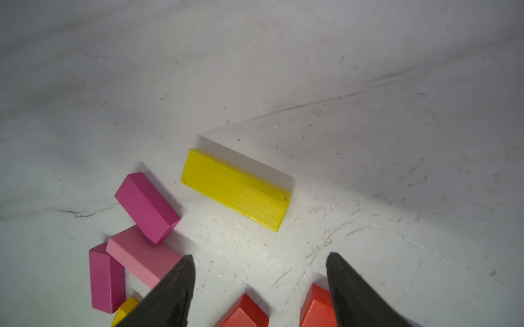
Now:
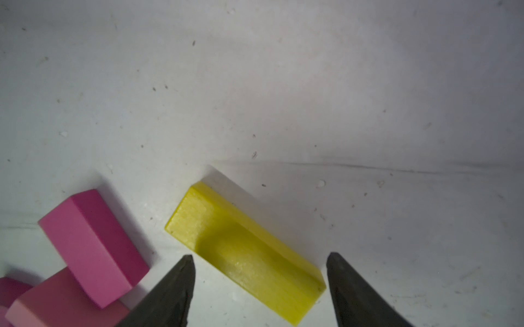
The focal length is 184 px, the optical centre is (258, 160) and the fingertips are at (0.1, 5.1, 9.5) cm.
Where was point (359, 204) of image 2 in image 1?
[307, 134]
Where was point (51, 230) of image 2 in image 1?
[121, 198]
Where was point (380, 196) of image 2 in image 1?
[321, 123]
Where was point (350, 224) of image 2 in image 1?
[304, 150]
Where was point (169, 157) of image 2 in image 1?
[178, 138]
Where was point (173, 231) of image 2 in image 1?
[186, 180]
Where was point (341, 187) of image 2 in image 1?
[290, 125]
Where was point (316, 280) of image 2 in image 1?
[282, 193]
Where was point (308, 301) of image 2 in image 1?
[281, 211]
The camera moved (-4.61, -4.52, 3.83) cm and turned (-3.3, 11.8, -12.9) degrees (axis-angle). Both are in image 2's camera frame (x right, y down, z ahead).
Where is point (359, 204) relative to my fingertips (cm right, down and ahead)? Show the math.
In image 1: (307, 134)
Lens distortion: small
Without the rotation = (307, 134) rotated by (3.3, -11.8, 12.9) degrees = (274, 131)
Shift in x = 274 − 359 = -85 px
Pixels from centre = 274 − 258 = 16 px
Depth = (focal length × move right − pixels from centre × move ahead) / shift = (184 × (-4.61) − 16 × 3.83) / (-85) = (-848.24 − 61.28) / (-85) = -909.52 / (-85) = 10.7 cm
Right of the camera ≈ 5.9 cm
Down from the camera ≈ 2.4 cm
From the fingertips = (right, down, depth) − fingertips = (5.9, 2.4, 10.7) − (0.1, 5.1, 9.5) = (5.8, -2.7, 1.2) cm
Between the fingers? no
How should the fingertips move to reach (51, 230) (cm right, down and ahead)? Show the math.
In image 1: (121, 198)
Lens distortion: small
Without the rotation = (121, 198) rotated by (3.3, -11.8, 12.9) degrees = (46, 151)
Shift in y = 151 − 230 = -79 px
Pixels from centre = 151 − 160 = -9 px
Depth = (focal length × move down − pixels from centre × move ahead) / shift = (184 × (-4.52) − (-9) × 3.83) / (-79) = (-831.68 − (-34.47)) / (-79) = -797.21 / (-79) = 10.1 cm
Right of the camera ≈ -11.4 cm
Down from the camera ≈ 3.6 cm
From the fingertips = (right, down, depth) − fingertips = (-11.4, 3.6, 10.1) − (0.1, 5.1, 9.5) = (-11.5, -1.5, 0.6) cm
Between the fingers? no
